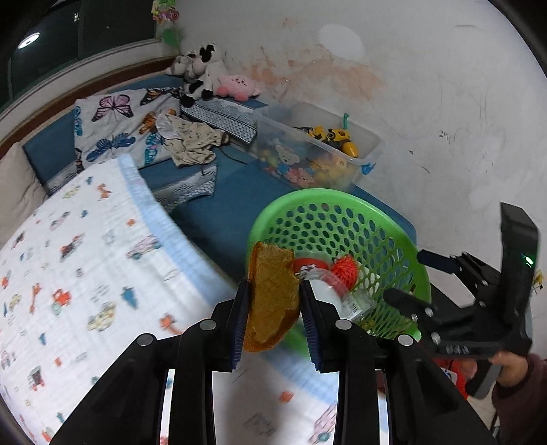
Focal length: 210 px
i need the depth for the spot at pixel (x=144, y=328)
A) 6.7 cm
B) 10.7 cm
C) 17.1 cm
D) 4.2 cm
C

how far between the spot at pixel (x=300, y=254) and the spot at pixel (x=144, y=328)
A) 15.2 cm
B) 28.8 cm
B

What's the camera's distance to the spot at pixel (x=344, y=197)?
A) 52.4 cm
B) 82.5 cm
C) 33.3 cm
C

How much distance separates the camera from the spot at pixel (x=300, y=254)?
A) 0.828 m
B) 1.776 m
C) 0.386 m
C

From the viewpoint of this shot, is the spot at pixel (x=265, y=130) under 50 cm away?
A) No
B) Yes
A

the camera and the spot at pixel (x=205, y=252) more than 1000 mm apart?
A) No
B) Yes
A

